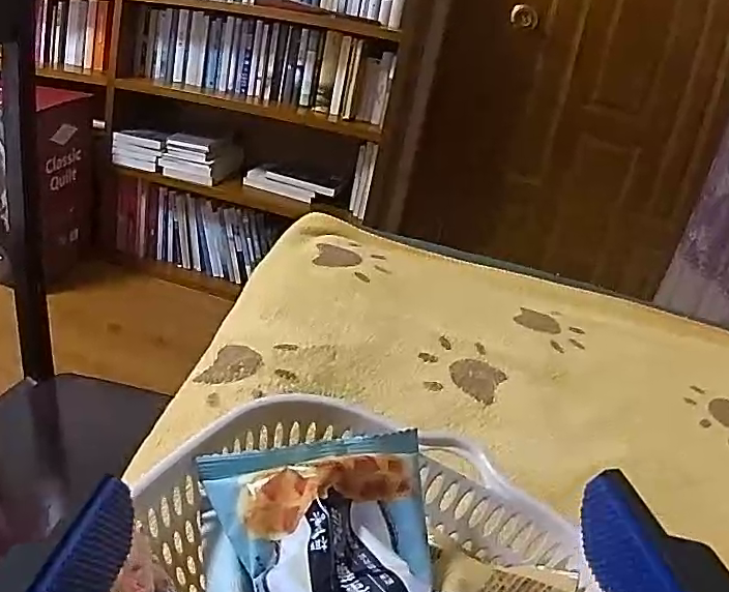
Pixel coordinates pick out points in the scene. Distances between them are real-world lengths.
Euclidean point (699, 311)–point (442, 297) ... 125 cm.
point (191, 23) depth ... 161 cm.
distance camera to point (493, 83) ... 166 cm.
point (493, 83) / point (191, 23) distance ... 85 cm.
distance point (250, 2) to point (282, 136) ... 42 cm.
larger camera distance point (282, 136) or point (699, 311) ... Point (282, 136).
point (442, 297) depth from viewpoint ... 49 cm.
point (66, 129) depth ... 159 cm.
